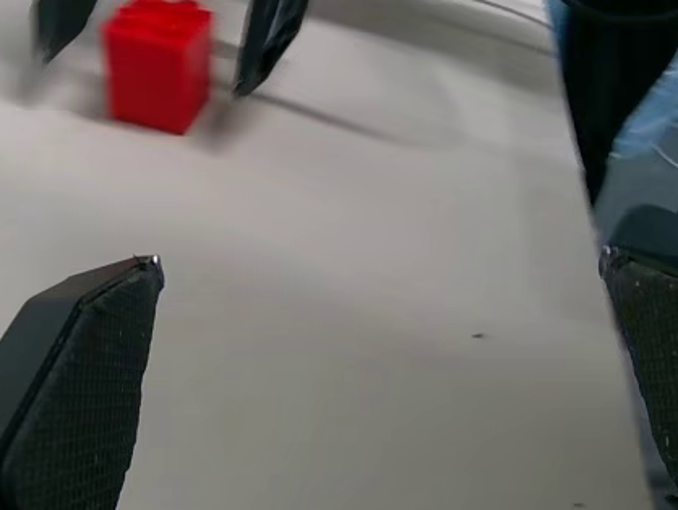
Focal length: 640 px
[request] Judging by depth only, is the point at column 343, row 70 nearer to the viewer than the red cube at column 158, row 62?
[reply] No.
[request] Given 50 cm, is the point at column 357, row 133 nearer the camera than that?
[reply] Yes.
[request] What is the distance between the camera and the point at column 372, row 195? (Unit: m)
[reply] 0.227 m.
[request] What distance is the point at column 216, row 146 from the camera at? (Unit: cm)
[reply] 23.4 cm.
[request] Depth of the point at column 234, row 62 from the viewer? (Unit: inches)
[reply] 10.8 in.
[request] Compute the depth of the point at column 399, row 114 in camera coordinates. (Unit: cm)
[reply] 27.0 cm.
